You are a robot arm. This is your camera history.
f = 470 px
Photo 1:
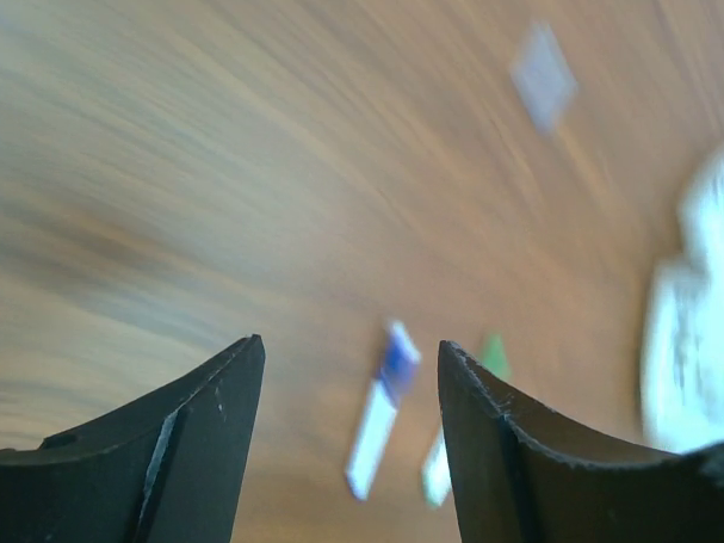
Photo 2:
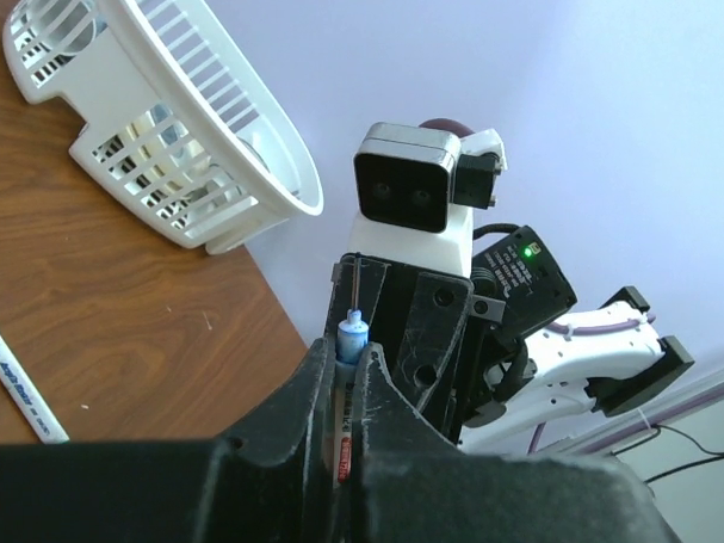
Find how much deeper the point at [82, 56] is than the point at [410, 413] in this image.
roughly 34.2 centimetres
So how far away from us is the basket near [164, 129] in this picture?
roughly 45.8 centimetres
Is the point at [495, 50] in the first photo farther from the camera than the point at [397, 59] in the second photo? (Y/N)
N
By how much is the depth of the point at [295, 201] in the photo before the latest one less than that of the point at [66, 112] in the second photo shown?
27.7 centimetres
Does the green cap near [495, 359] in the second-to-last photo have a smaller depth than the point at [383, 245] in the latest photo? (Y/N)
N
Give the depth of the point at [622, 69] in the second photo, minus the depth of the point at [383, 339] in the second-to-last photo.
40.3 centimetres
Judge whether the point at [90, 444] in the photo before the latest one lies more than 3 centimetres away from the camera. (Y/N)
Y
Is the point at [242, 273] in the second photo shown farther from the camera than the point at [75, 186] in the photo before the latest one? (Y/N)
Y
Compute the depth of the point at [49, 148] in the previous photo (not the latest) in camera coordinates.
roughly 18.4 centimetres
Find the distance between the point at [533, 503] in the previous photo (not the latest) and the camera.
roughly 6.2 centimetres
